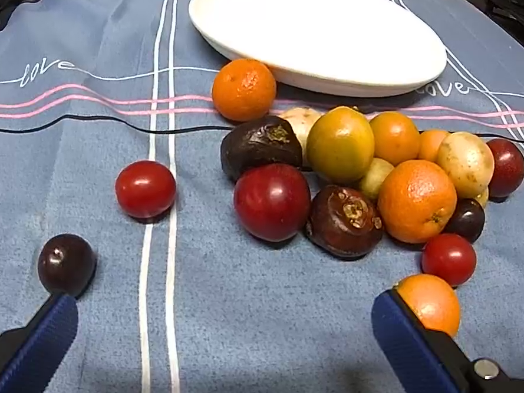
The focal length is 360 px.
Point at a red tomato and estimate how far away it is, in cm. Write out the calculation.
Position in the image: (146, 188)
Edge pixels: (117, 199), (174, 179)
Apparent span = sqrt((174 - 117)**2 + (199 - 179)**2) = 60 px
Physical span ~ 3.3 cm
Distance = focal length * physical span / apparent span = 360 * 3.3 / 60 = 19.8 cm
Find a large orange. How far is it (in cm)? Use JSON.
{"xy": [418, 194], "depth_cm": 16.4}
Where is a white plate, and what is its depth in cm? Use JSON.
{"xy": [326, 36], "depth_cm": 33.8}
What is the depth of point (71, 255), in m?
0.158
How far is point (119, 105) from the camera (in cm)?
26.2
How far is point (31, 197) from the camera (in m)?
0.204
